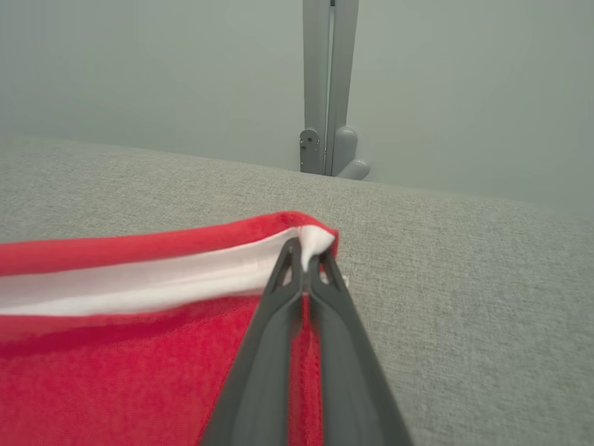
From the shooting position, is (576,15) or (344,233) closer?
(344,233)

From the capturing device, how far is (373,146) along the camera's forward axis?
1.761 ft

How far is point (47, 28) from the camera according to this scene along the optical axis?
512mm

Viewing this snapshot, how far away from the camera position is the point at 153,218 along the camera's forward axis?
0.198m

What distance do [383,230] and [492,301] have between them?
69 mm

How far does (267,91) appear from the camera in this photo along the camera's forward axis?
1.663ft

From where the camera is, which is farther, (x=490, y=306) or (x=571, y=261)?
(x=571, y=261)

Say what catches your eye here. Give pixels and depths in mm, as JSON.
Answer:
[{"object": "metal frame post", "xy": [321, 87], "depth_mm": 484}]

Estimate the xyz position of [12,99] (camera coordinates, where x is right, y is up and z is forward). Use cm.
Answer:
(-63.0, 27.3, 64.4)

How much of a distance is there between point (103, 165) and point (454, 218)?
27.7 cm

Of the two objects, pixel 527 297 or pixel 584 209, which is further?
pixel 584 209

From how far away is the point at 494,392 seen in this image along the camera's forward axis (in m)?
0.123

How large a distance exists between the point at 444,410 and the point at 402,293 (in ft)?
0.176

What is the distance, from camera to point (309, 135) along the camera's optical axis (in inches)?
21.41

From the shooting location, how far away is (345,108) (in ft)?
1.651

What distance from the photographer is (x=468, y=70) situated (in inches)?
16.51

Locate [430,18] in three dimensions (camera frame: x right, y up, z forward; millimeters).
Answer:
(173, 266, 390)

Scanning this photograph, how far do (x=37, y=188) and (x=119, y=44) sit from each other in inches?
16.06
